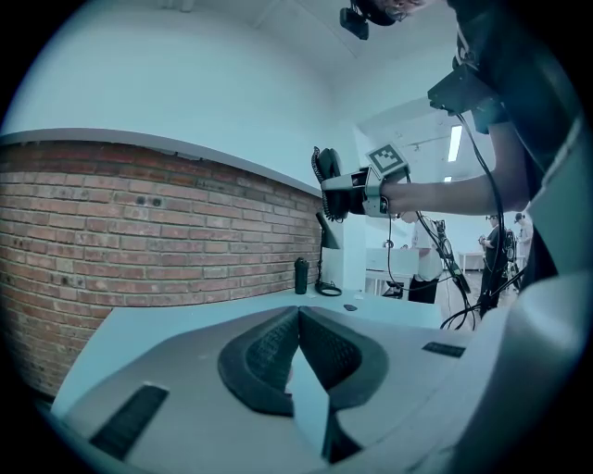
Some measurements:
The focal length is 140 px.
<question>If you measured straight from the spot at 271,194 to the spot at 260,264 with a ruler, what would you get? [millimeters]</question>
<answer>Around 414 millimeters.</answer>
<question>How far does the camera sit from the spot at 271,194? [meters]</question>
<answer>0.82 meters.</answer>
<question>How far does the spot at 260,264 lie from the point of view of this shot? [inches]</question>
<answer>About 30 inches from the camera.</answer>
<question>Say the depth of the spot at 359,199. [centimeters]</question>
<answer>Roughly 32 centimeters from the viewpoint.</answer>
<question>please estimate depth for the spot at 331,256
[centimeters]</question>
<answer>106 centimeters.</answer>
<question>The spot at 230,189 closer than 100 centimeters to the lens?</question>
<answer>Yes.</answer>
